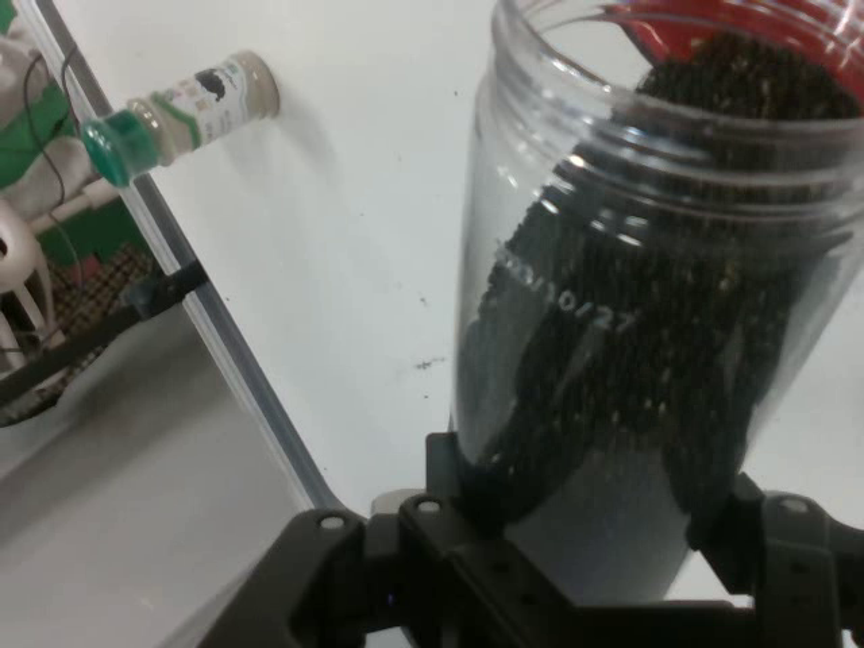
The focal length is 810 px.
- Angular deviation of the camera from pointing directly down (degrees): 61
